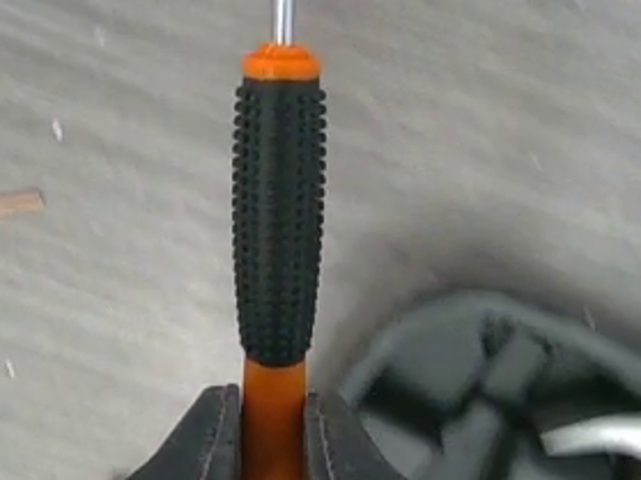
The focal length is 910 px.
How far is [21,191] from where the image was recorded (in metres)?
0.242

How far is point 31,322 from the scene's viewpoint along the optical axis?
250 mm

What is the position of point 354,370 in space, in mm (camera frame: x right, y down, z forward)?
(9, 33, 226)

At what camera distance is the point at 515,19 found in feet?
0.759

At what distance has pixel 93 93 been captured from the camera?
23.7 cm

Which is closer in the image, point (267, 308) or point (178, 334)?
point (267, 308)

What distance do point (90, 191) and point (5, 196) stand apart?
0.077ft

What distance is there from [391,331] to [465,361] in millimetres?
20

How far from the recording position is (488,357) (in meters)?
0.232

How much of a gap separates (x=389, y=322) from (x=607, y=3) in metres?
0.098

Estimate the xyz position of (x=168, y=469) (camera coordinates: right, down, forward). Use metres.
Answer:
(-0.018, 0.027, 0.103)

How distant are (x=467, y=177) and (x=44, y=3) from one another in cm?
11.8

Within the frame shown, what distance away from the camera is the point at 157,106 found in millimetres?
237

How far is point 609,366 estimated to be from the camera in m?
0.230

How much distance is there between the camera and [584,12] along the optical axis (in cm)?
23.1

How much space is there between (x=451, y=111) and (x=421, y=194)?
2.3 cm

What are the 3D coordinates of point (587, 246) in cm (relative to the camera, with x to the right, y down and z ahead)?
(7.1, 0.2, 24.3)

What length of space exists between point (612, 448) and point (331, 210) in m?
0.095

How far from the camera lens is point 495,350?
0.232 m

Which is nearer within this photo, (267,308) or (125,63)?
(267,308)
